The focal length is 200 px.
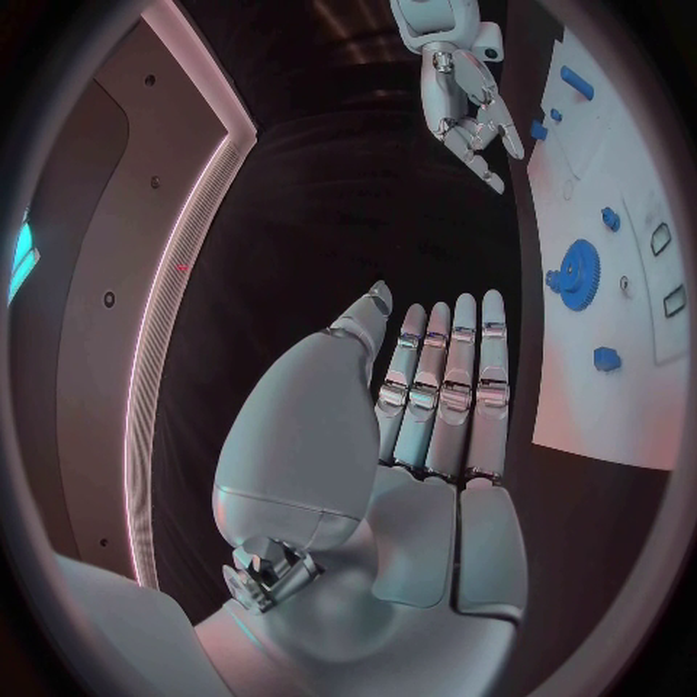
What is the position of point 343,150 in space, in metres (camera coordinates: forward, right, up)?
(0.770, -0.044, 0.772)

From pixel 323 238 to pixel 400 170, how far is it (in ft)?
1.279

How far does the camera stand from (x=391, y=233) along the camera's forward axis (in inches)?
24.64

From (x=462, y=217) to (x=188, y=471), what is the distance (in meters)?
1.538

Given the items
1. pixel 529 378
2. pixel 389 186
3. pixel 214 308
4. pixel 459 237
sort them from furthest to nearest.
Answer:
pixel 214 308, pixel 389 186, pixel 459 237, pixel 529 378

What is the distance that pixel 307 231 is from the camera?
74.0cm

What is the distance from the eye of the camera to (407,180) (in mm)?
642

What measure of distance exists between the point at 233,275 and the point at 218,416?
21.40 inches

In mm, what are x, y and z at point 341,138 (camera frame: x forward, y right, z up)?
(789, -54, 864)

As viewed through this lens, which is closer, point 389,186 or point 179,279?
point 389,186

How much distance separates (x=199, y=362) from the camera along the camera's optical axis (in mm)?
832

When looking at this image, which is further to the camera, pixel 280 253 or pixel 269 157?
pixel 269 157

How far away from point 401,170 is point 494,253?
448 millimetres

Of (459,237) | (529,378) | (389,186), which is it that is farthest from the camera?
(389,186)

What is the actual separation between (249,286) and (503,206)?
3.433ft

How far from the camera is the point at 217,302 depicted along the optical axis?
0.856m

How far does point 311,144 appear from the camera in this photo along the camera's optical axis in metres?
0.849

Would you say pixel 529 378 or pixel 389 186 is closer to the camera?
pixel 529 378

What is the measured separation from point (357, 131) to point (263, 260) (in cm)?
71.0

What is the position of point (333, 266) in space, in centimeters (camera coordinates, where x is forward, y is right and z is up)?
(67.3, -6.8, 23.5)

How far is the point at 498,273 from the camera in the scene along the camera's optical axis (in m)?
0.482

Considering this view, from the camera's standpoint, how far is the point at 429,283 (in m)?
0.556

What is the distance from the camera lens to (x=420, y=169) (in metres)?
0.633
